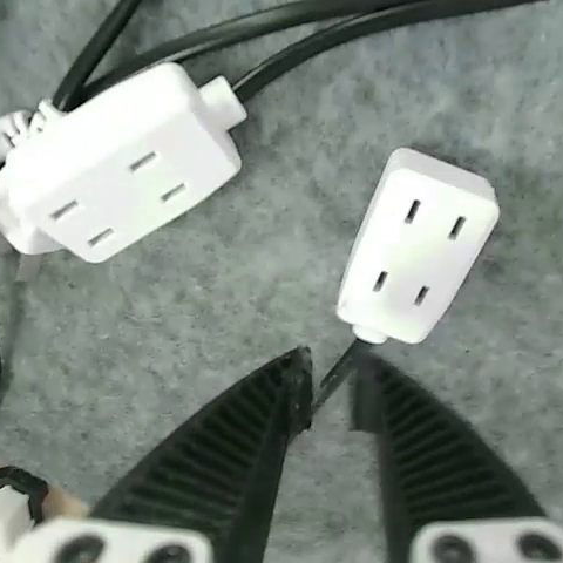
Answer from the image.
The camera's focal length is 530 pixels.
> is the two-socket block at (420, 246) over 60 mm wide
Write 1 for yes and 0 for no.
0
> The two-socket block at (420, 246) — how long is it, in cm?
5.7 cm
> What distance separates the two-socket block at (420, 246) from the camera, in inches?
5.5 in
